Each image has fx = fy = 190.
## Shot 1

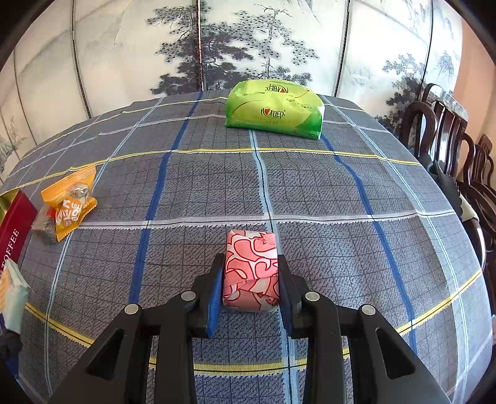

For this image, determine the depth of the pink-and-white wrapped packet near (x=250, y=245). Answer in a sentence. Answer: It's about 11.0 cm away.
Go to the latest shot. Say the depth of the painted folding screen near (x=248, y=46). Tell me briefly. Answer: Approximately 42.4 cm.
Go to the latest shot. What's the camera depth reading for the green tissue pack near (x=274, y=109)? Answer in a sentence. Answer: It's about 22.1 cm away.
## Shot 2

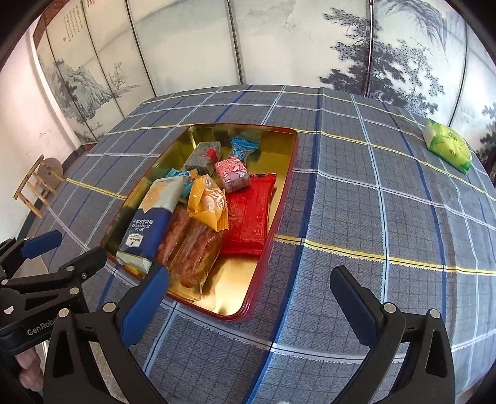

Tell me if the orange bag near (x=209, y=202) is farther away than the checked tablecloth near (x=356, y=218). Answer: No.
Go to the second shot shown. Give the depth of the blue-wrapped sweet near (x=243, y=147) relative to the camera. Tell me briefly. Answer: Roughly 27.4 cm.
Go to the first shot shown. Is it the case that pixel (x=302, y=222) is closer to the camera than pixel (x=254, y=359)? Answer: No.
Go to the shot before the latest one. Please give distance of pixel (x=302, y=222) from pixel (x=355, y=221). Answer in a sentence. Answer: I get 5.3 cm.
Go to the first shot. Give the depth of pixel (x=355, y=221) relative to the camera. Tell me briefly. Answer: Looks like 15.4 cm.
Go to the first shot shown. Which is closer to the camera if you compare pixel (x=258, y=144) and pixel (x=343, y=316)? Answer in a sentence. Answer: Pixel (x=343, y=316) is nearer.
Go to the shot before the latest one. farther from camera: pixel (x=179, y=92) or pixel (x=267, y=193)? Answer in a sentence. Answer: Pixel (x=179, y=92), it's more distant.
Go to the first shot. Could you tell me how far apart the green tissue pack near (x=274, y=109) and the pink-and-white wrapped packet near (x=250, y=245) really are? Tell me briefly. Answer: roughly 19.0 cm
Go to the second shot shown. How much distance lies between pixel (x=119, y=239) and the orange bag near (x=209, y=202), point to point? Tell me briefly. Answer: Roughly 13.2 cm in a straight line.
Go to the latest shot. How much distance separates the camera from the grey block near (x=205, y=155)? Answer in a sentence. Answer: That's 26.0 cm.
